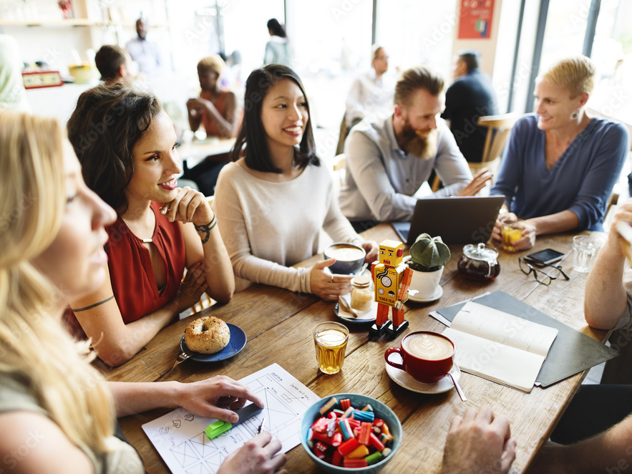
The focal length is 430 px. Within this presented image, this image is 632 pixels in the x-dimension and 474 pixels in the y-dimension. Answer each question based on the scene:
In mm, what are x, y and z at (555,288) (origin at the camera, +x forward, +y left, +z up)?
(1455, -780, -170)

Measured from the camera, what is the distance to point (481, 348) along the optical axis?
1.13m

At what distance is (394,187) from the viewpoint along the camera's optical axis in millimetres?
2390

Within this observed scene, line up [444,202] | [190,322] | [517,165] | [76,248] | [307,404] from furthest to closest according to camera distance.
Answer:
[517,165] → [444,202] → [190,322] → [307,404] → [76,248]

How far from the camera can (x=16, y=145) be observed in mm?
561

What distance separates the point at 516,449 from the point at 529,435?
5 cm

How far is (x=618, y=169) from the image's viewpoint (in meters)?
2.06

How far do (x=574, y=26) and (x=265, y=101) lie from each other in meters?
4.16

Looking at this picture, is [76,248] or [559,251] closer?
[76,248]

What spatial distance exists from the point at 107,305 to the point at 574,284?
145 cm

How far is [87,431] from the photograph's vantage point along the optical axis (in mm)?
660

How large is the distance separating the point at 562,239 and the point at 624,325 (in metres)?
0.59

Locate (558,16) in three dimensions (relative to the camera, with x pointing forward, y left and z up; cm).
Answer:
(457, -249, 226)

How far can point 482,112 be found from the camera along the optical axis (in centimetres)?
408

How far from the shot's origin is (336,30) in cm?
662

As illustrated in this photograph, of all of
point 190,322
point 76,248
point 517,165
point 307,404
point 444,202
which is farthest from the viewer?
point 517,165

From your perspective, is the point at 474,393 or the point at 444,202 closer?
the point at 474,393

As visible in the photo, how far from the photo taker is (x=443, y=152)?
2463mm

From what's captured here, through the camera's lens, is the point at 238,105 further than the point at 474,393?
Yes

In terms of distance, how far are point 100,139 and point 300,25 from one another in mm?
6706

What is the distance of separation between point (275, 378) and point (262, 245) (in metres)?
0.82

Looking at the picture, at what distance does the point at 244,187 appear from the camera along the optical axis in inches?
67.5

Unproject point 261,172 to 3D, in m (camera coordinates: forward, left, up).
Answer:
(1.80, 0.23, 0.27)
